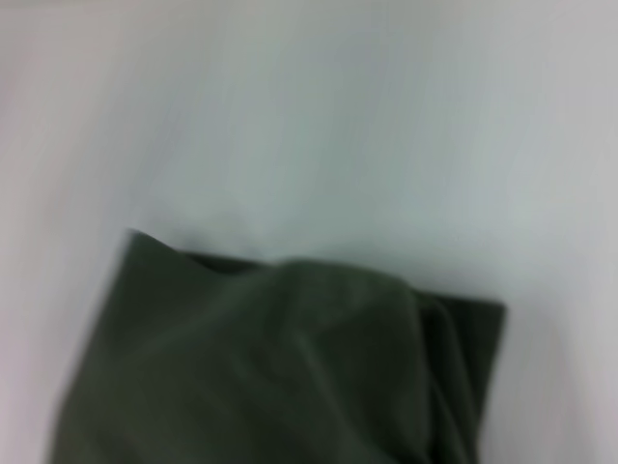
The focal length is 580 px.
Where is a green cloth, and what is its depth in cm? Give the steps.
Pixel: (219, 362)
Edge pixels: (89, 347), (481, 408)
Size in the image = √((481 − 89)² + (408 − 347)²) = 397 px
Real size ≈ 22.9 cm
Depth = focal length × real size / size in the image = 580 × 22.9 / 397 = 33.5 cm
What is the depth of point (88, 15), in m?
0.529
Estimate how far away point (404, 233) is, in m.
0.331
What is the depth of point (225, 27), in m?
0.446
